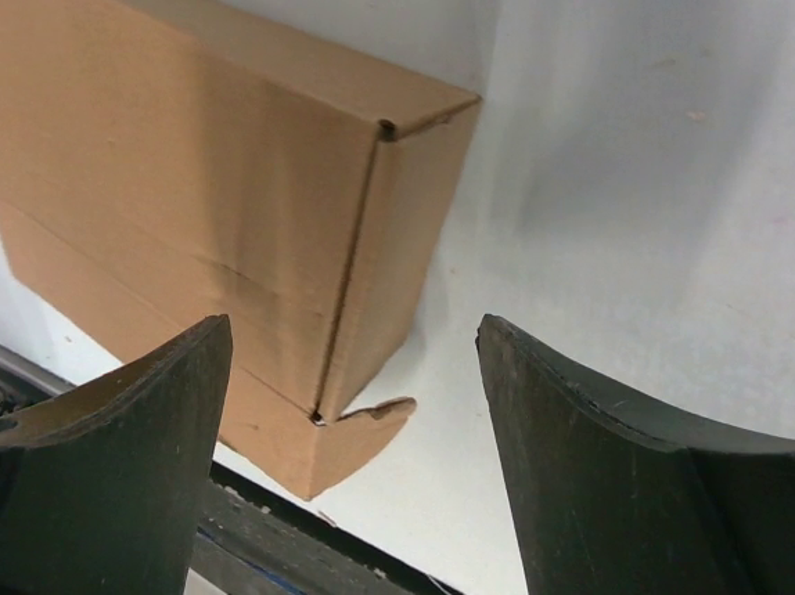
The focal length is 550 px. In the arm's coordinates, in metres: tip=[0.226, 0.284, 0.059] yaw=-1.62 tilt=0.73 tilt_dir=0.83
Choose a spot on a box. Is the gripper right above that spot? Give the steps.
Box: pixel (173, 180)
Going straight down, the gripper lands at: (350, 322)
Offset right in the picture ≈ -0.066 m
Offset up in the picture ≈ 0.030 m
Picture right, in the arm's axes = (cos(yaw), sin(yaw)) = (cos(-1.62), sin(-1.62)) = (-0.049, -0.999)
Picture up, in the arm's axes = (-sin(yaw), cos(yaw)) = (0.999, -0.049)
Move = offset right * picture right + offset up * picture up = -0.066 * (-0.049, -0.999) + 0.030 * (0.999, -0.049) = (0.033, 0.064) m
New position = tip + move = (0.226, 0.284) + (0.033, 0.064) = (0.259, 0.348) m
Length of the move = sqrt(0.033^2 + 0.064^2) = 0.072 m
Lined up (within 0.02 m)? 0.072 >= 0.02, so no
